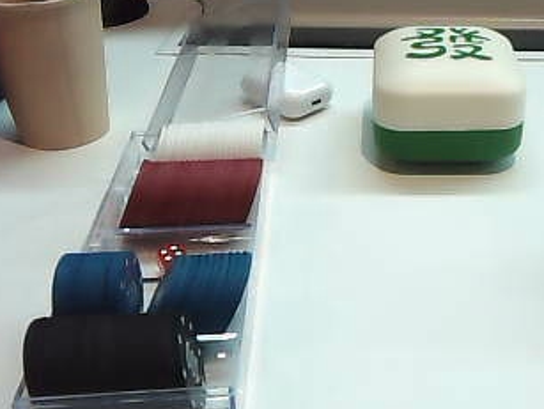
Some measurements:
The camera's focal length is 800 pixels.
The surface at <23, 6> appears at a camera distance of 44.7cm.
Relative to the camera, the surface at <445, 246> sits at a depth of 38.9cm.
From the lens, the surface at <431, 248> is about 38.9cm away.
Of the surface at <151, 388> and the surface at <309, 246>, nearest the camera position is the surface at <151, 388>.
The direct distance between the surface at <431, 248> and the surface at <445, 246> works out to 0.7cm.
